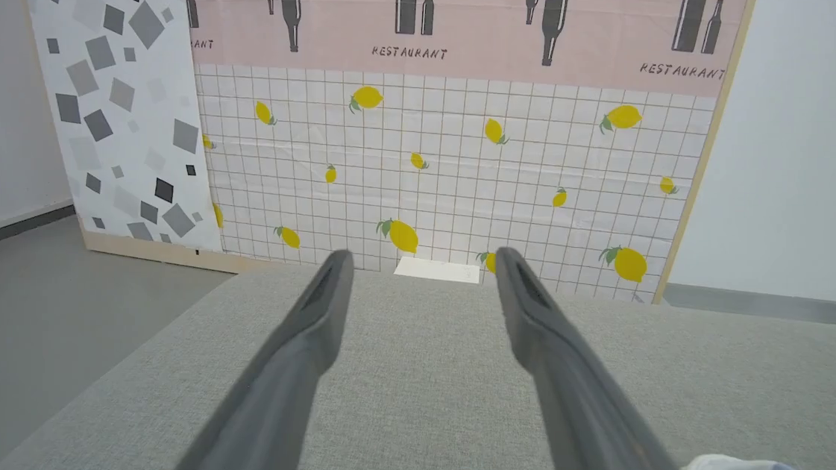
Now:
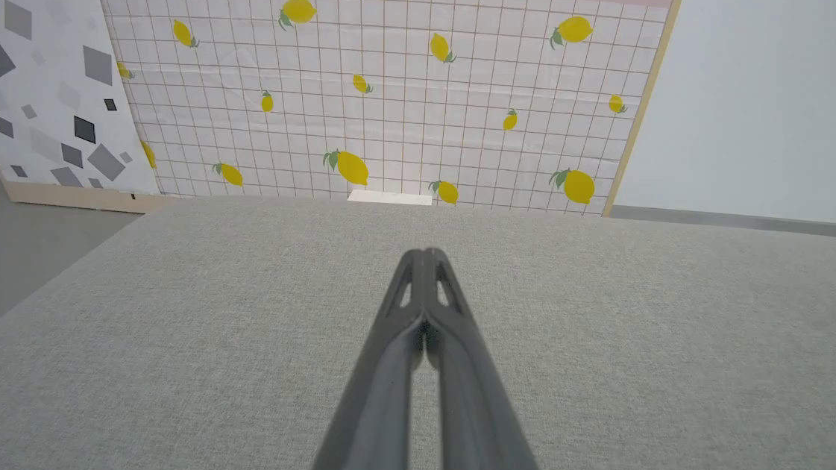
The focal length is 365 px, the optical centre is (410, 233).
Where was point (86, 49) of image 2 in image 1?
[176, 122]
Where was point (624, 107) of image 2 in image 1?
[675, 189]
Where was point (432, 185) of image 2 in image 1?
[479, 256]
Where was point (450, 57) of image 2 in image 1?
[502, 139]
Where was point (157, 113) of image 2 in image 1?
[231, 180]
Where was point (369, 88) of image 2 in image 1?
[425, 165]
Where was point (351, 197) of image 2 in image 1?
[401, 265]
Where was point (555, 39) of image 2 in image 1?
[605, 125]
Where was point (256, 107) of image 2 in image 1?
[320, 178]
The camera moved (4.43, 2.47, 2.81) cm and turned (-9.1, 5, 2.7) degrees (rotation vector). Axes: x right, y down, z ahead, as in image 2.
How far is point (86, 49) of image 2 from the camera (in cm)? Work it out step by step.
In image 1: (176, 122)
Lens distortion: too large to triangulate
Depth: about 85.7 cm
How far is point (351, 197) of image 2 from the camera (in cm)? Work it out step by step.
In image 1: (401, 265)
Lens distortion: small
With the camera's turn undone = (401, 265) rotated by (9.1, -5, -2.7) degrees = (369, 208)
Shift in x = 369 - 351 = 18 px
Pixels from centre = 369 - 410 = -41 px
Depth = (focal length * move right - pixels from centre * move ahead) / shift = (365 * 4.43 - (-41) * 2.81) / 18 = (1616.95 - (-115.21)) / 18 = 1732.16 / 18 = 96.2 cm
